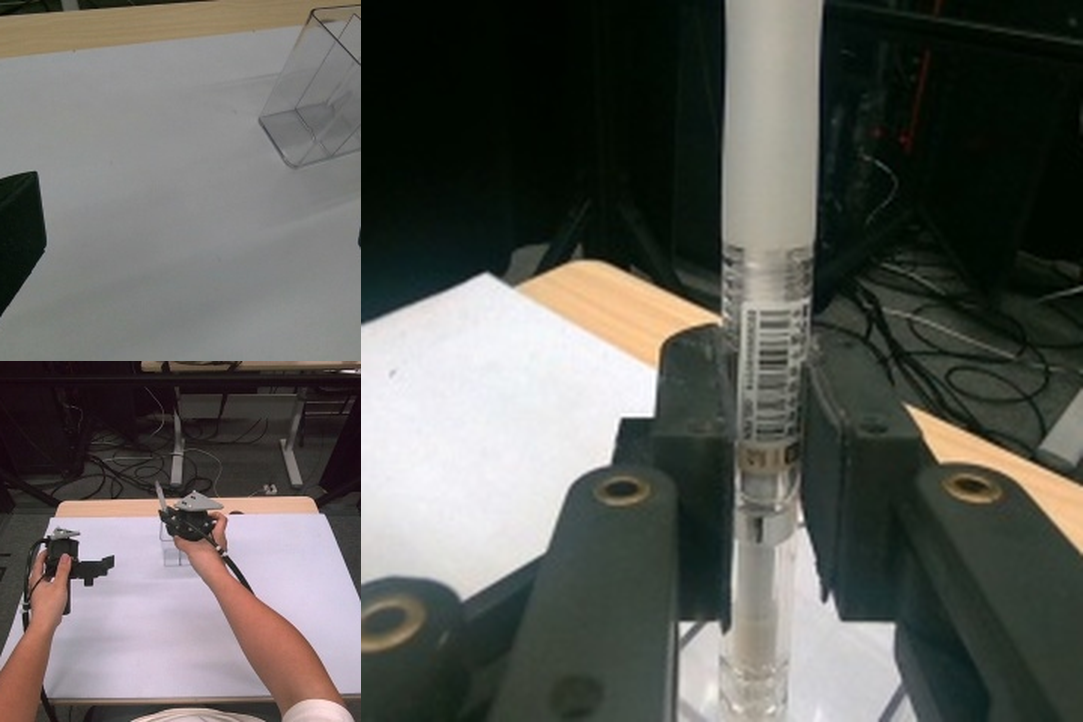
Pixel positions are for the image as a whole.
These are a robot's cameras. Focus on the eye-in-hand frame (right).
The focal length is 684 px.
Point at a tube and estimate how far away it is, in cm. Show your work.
Location: (770, 283)
Endpoints: (726, 344), (808, 345)
Size in the image = √((808 - 726)² + (345 - 344)²) = 82 px
Physical size ≈ 1.1 cm
Distance from the camera = focal length · physical size / size in the image = 684 · 1.1 / 82 = 9.2 cm
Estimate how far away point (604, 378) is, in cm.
39.7
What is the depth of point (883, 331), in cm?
160.5
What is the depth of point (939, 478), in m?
0.07
